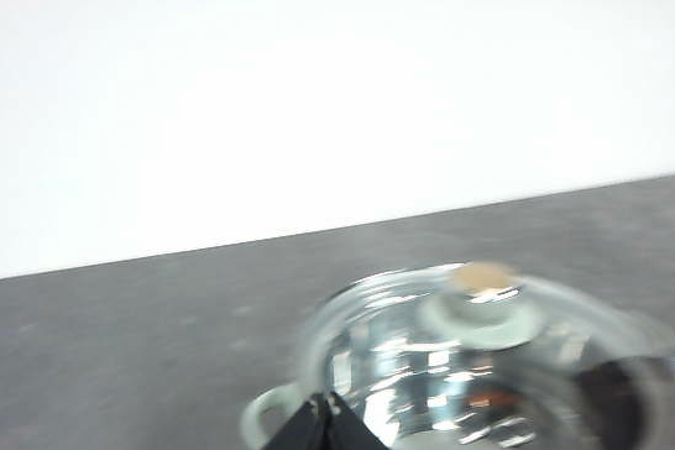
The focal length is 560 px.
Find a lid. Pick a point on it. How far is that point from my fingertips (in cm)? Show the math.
Where the fingertips would meet: pixel (324, 410), depth ≈ 13.3 cm
Lid: pixel (517, 388), depth ≈ 43.0 cm
Forward = object depth − fingertip depth = 43.0 − 13.3 = 29.7 cm
Right of the fingertips ≈ 14.7 cm
Down from the fingertips ≈ 4.3 cm
Straight-line distance = √(forward² + right² + down²) = √(29.7² + 14.7² + 4.3²) = 33.4 cm
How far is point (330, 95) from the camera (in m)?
0.776
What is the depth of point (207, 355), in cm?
59.7
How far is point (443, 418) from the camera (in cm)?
46.4
